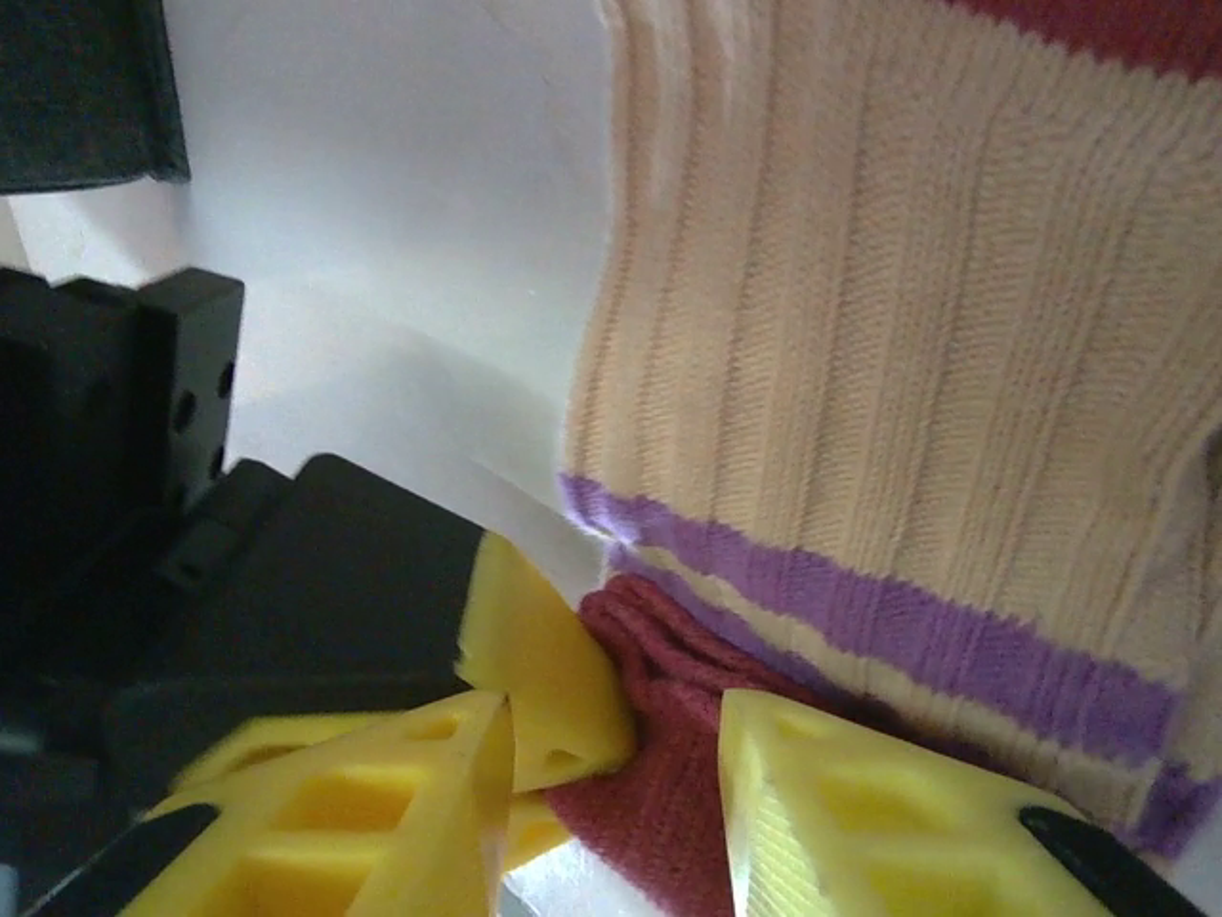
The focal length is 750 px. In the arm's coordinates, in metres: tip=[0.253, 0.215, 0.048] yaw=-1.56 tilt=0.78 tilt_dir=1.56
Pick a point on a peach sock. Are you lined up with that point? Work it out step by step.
Peach sock: pixel (896, 363)
Where the gripper would land, going straight down: (706, 659)
Offset right in the image ~ 0.014 m
Offset up in the image ~ 0.045 m
Image right, in the arm's axes = (cos(yaw), sin(yaw)) = (cos(-1.56), sin(-1.56)) = (0.011, -1.000)
Image up, in the arm's axes = (-sin(yaw), cos(yaw)) = (1.000, 0.011)
Move = offset right * image right + offset up * image up = 0.014 * (0.011, -1.000) + 0.045 * (1.000, 0.011) = (0.045, -0.014) m
New position = tip + move = (0.253, 0.215) + (0.045, -0.014) = (0.298, 0.201) m
Distance to move = sqrt(0.045**2 + (-0.014)**2) = 0.047 m
Lined up (within 0.02 m)? 0.047 >= 0.02, so no
